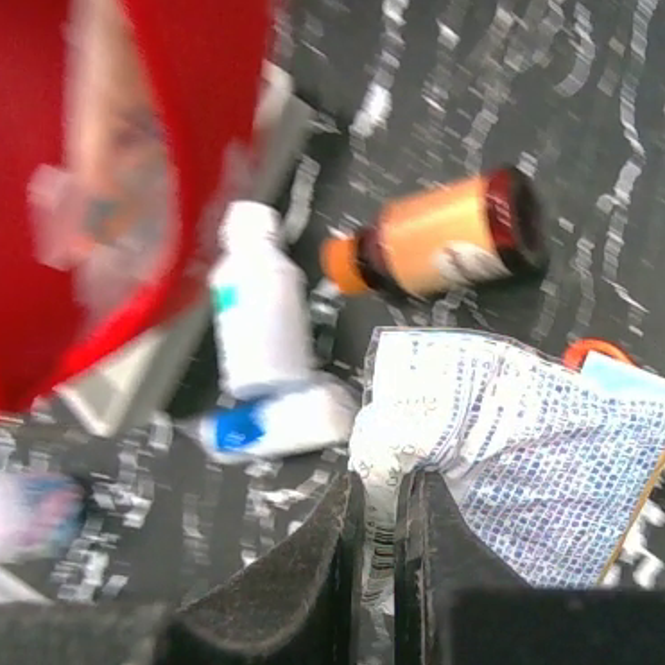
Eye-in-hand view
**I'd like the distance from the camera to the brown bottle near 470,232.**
Approx. 29.2 cm.

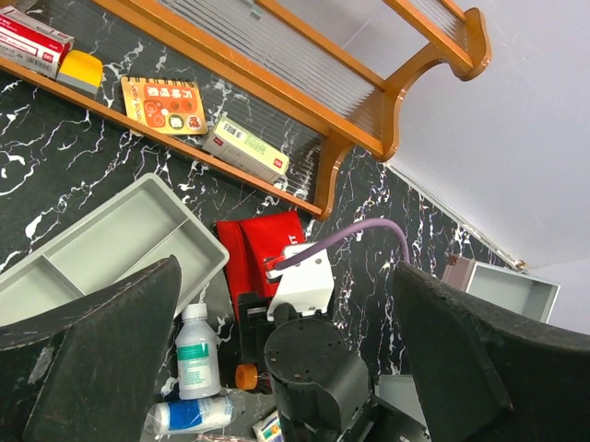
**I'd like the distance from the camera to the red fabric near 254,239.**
Approx. 48.6 cm.

